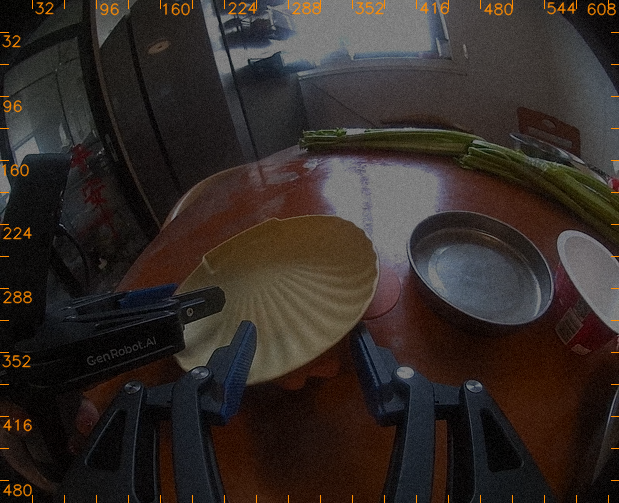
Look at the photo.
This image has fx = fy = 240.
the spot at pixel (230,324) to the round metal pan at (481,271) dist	0.204 meters
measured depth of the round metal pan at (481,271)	0.165 meters
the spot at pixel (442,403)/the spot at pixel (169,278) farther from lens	The spot at pixel (169,278)
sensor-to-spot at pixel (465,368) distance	0.115 meters
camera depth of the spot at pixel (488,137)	0.857 meters
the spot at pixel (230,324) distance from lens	0.152 meters
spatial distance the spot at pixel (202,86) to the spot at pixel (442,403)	1.000 meters
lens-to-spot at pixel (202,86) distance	0.632 meters
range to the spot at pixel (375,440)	0.099 meters
